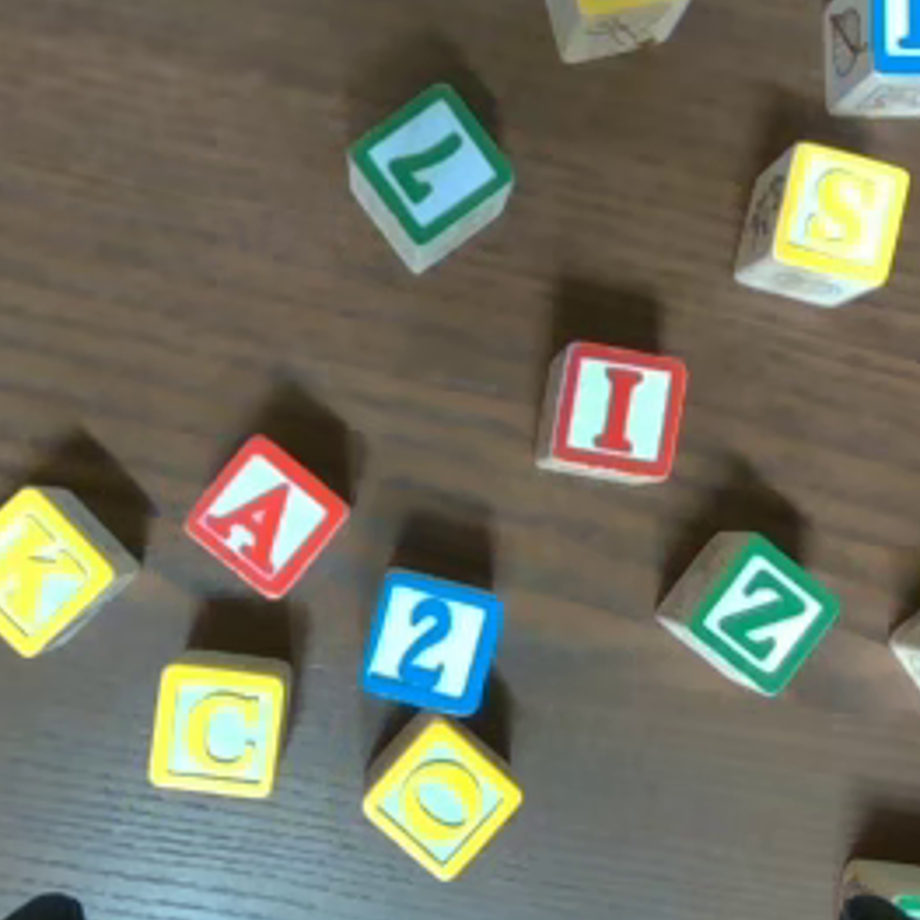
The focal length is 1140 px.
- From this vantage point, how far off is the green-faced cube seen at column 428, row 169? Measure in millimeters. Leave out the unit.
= 272
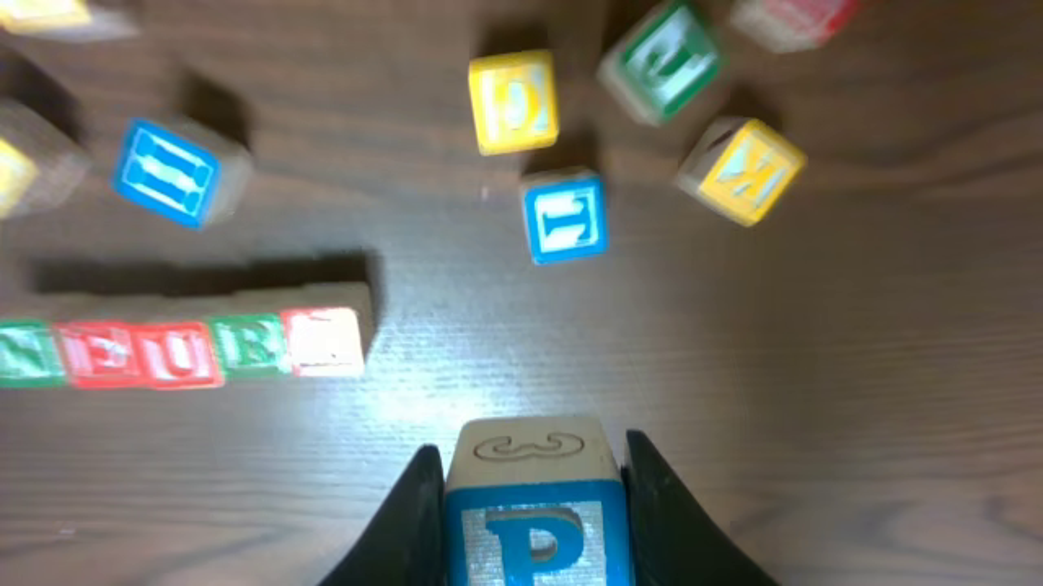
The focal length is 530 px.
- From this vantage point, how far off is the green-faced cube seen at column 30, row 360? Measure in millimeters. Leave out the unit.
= 215
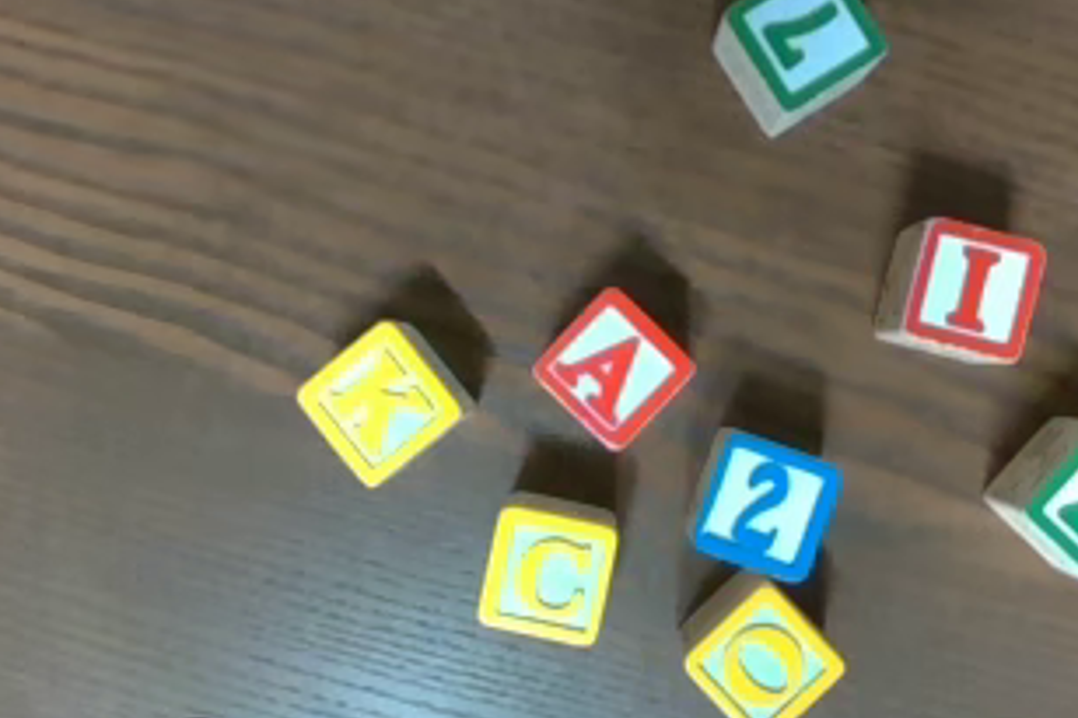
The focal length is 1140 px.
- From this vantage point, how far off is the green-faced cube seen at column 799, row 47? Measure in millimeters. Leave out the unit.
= 274
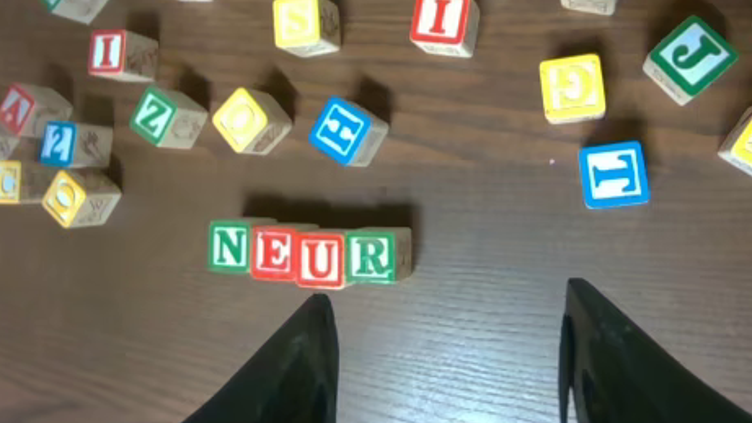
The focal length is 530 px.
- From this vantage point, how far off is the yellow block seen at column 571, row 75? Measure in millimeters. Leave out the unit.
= 270
